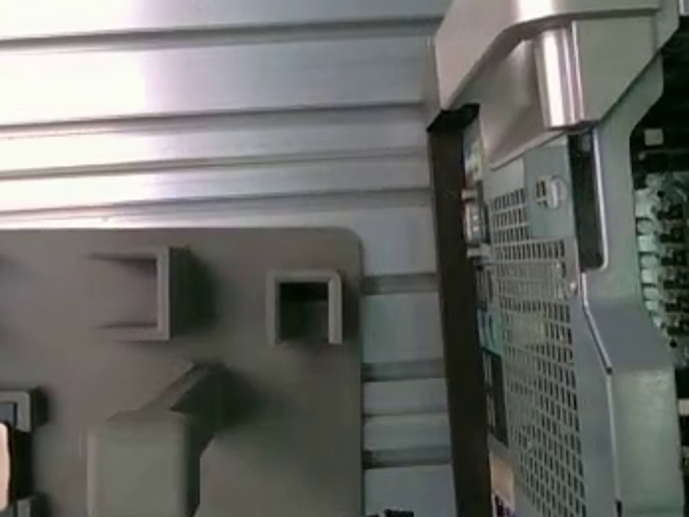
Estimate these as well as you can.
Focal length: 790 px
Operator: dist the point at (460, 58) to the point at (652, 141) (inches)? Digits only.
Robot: 4.5
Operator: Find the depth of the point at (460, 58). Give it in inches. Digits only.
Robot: 10.3
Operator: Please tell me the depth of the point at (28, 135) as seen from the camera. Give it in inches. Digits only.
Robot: 14.1
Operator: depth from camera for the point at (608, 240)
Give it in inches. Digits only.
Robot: 8.3
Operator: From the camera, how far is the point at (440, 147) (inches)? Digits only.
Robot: 13.6
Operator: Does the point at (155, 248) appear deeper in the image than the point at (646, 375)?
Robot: yes
